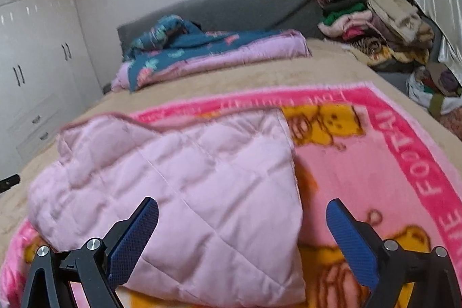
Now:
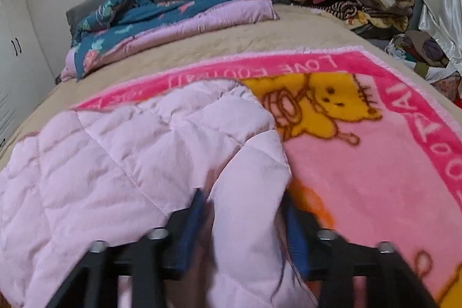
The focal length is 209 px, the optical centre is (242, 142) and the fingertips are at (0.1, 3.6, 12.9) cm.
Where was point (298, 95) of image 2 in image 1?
[312, 119]
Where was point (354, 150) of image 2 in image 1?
[341, 153]
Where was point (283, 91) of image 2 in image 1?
[302, 116]
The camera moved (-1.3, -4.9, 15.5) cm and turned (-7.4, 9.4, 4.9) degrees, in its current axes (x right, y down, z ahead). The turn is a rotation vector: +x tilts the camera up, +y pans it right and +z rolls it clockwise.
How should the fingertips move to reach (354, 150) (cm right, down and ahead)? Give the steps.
Match in image 1: (341, 153)
Lens distortion: significant, but it mostly cancels in the depth
With the camera's turn undone = (341, 153) rotated by (7.4, -9.4, -4.9) degrees = (301, 119)
Parallax in x = 301 - 354 = -53 px
Pixels from centre = 301 - 242 = 59 px
Depth = (focal length * move right - pixels from centre * move ahead) / parallax = (209 * (-1.3) - 59 * 15.5) / (-53) = (-271.7 - 914.5) / (-53) = -1186.2 / (-53) = 22.4 cm
Right of the camera ≈ 13.4 cm
Down from the camera ≈ 0.9 cm
From the fingertips = (right, down, depth) - fingertips = (13.4, 0.9, 22.4) - (0.1, 3.6, 12.9) = (13.3, -2.7, 9.5) cm
Would closing now pinch that exact spot? no
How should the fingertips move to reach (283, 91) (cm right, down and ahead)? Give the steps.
Match in image 1: (302, 116)
Lens distortion: small
With the camera's turn undone = (302, 116) rotated by (7.4, -9.4, -4.9) degrees = (264, 86)
Parallax in x = 264 - 283 = -19 px
Pixels from centre = 264 - 242 = 22 px
Depth = (focal length * move right - pixels from centre * move ahead) / parallax = (209 * (-1.3) - 22 * 15.5) / (-19) = (-271.7 - 341) / (-19) = -612.7 / (-19) = 32.2 cm
Right of the camera ≈ 6.6 cm
Down from the camera ≈ -8.2 cm
From the fingertips = (right, down, depth) - fingertips = (6.6, -8.2, 32.2) - (0.1, 3.6, 12.9) = (6.5, -11.8, 19.3) cm
Would closing now pinch that exact spot? no
